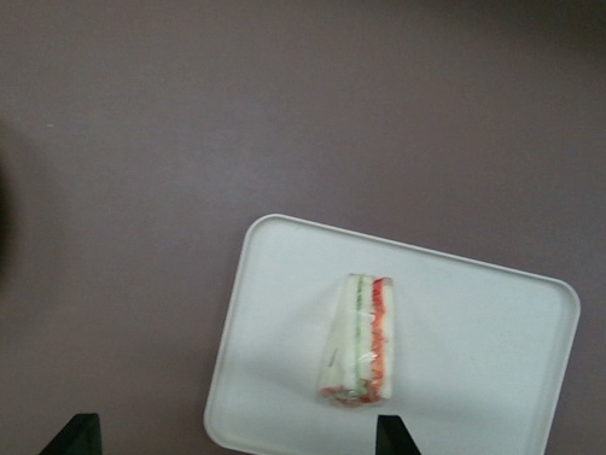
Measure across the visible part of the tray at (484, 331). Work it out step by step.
Real size: about 38.0 cm
Edge pixels: (226, 324), (555, 401)
Size in pixels = sqrt((555 - 226)^2 + (401 - 324)^2) = 338 px
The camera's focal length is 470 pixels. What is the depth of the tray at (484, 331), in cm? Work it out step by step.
Depth = focal length * real size / size in pixels = 470 * 38.0 / 338 = 52.8 cm
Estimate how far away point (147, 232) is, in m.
0.522
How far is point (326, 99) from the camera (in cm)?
51.8
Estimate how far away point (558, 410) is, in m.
0.526
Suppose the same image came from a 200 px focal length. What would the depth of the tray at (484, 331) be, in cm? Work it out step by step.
Depth = focal length * real size / size in pixels = 200 * 38.0 / 338 = 22.5 cm
